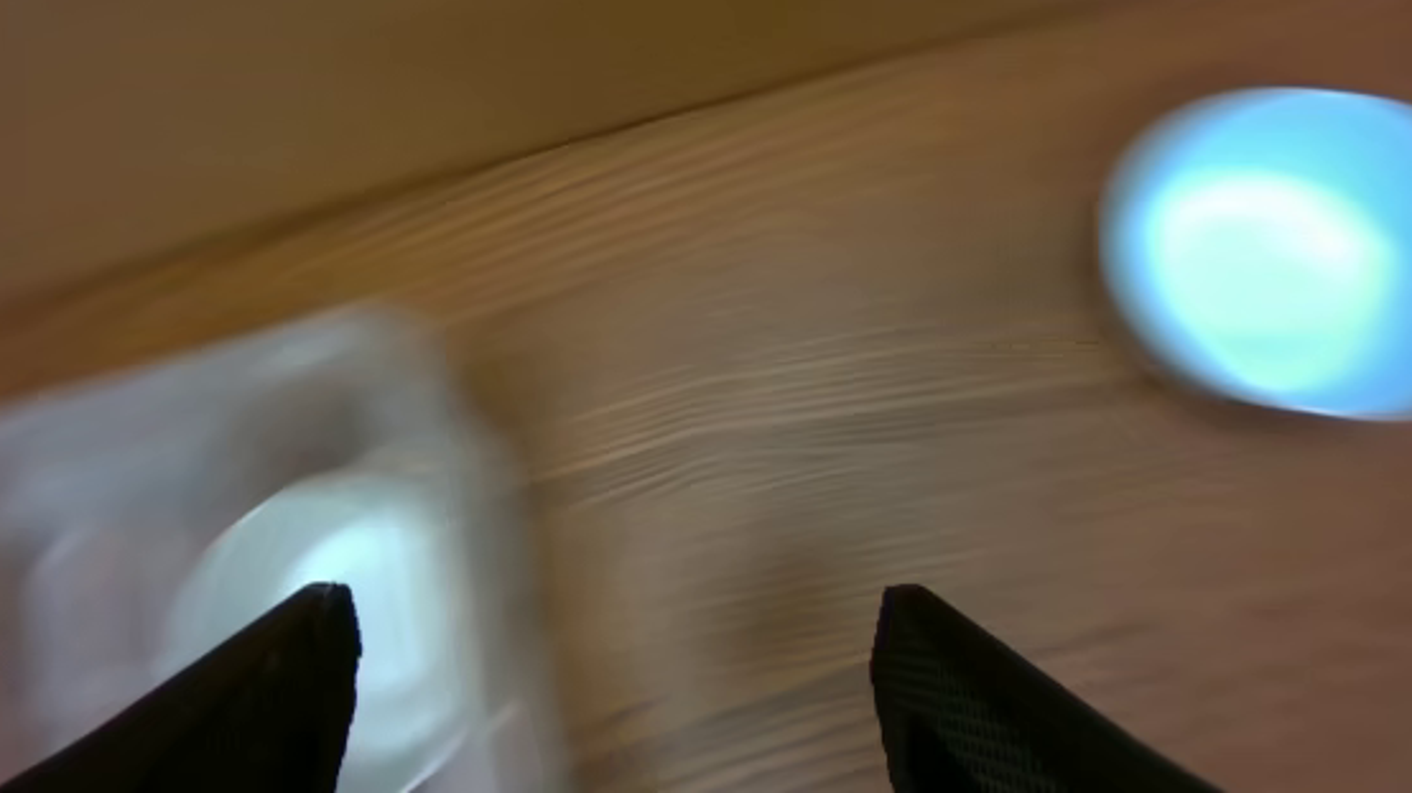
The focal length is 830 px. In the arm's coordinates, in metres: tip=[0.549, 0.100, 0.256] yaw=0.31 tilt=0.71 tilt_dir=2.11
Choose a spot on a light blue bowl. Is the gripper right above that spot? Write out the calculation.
Light blue bowl: pixel (1262, 205)
Going straight down, the gripper lands at: (724, 572)
Offset right in the picture ~ 0.224 m
Offset up in the picture ~ 0.146 m
Picture right, in the arm's axes = (cos(yaw), sin(yaw)) = (cos(0.31), sin(0.31)) = (0.952, 0.305)
Picture up, in the arm's axes = (-sin(yaw), cos(yaw)) = (-0.305, 0.952)
Move = offset right * picture right + offset up * picture up = 0.224 * (0.952, 0.305) + 0.146 * (-0.305, 0.952) = (0.169, 0.207) m
New position = tip + move = (0.549, 0.100) + (0.169, 0.207) = (0.718, 0.307) m
Distance to move = sqrt(0.169**2 + 0.207**2) = 0.267 m
Lined up (within 0.02 m)? 0.267 >= 0.02, so no
